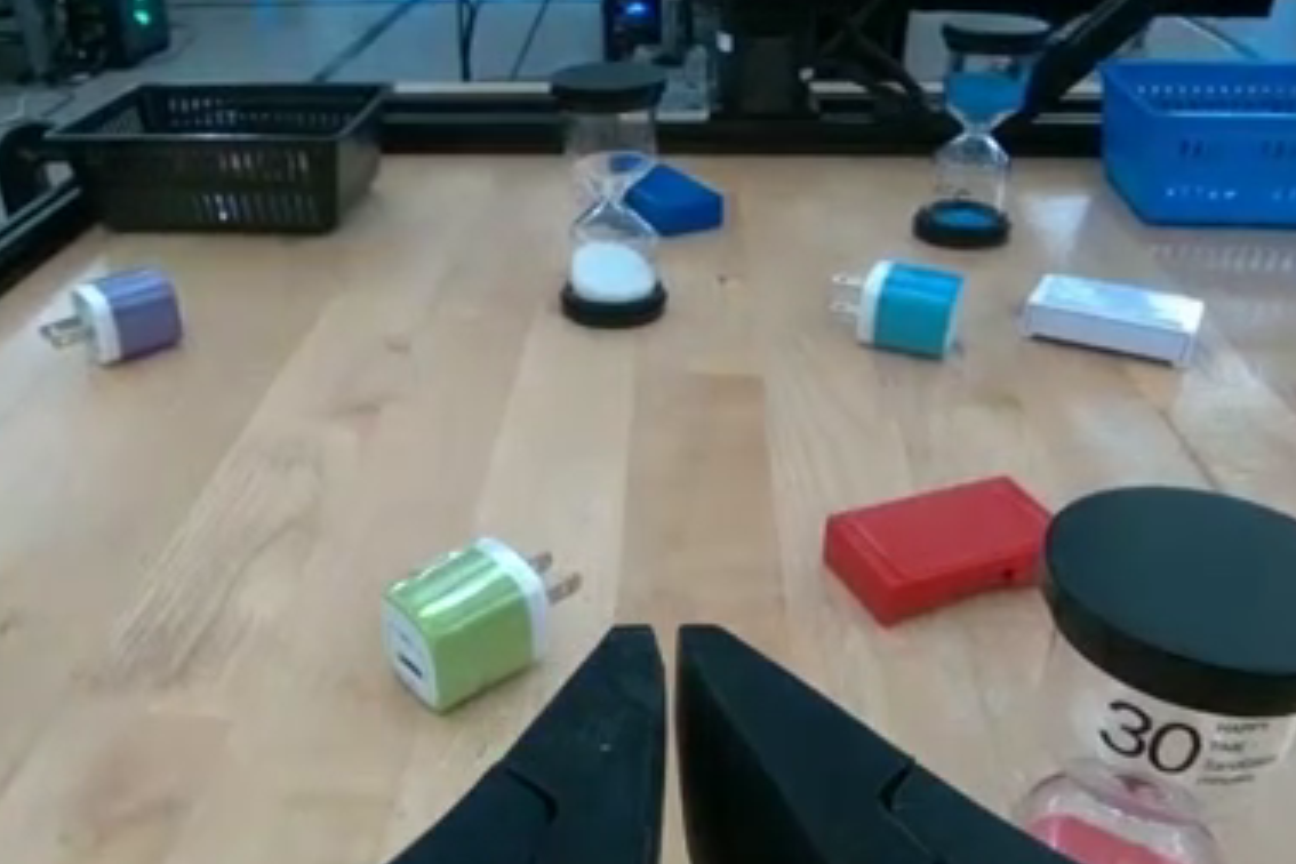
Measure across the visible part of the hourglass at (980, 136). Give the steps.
True size: about 10.4 cm
Edge pixels: (965, 250), (998, 15)
Size in the image = sqrt((998 - 965)^2 + (250 - 15)^2) = 237 px
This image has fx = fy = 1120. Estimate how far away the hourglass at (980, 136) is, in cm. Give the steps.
Depth = focal length * true size / size in the image = 1120 * 10.4 / 237 = 49.1 cm
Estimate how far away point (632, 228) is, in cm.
47.0
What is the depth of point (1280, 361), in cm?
42.2
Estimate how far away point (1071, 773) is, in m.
0.182
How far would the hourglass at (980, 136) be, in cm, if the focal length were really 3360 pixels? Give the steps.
Depth = focal length * true size / size in the image = 3360 * 10.4 / 237 = 147.4 cm
